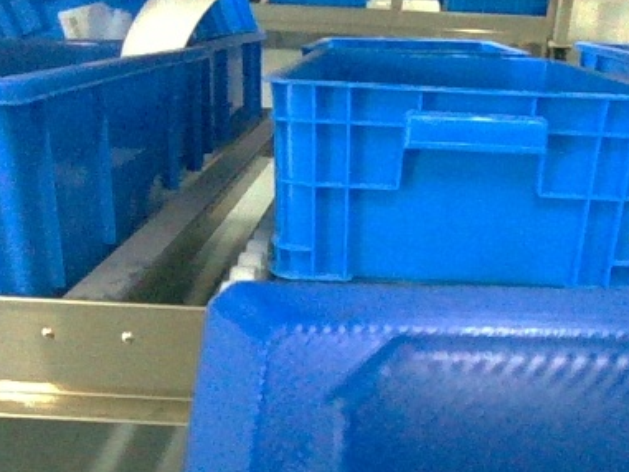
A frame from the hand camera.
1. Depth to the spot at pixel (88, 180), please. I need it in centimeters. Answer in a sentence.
The camera is separated from the spot at pixel (88, 180) by 55.7 centimeters.
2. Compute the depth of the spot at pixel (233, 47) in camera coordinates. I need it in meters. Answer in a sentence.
Measured from the camera, the spot at pixel (233, 47) is 1.080 meters away.
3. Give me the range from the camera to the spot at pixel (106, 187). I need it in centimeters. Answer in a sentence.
Measured from the camera, the spot at pixel (106, 187) is 58.7 centimeters away.
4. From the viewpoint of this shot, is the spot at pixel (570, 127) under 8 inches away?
nope
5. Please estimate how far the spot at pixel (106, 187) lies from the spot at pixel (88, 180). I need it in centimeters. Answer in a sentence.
The Euclidean distance from the spot at pixel (106, 187) to the spot at pixel (88, 180) measures 3.0 centimeters.
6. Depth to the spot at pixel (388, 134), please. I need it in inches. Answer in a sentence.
The spot at pixel (388, 134) is at a depth of 19.5 inches.
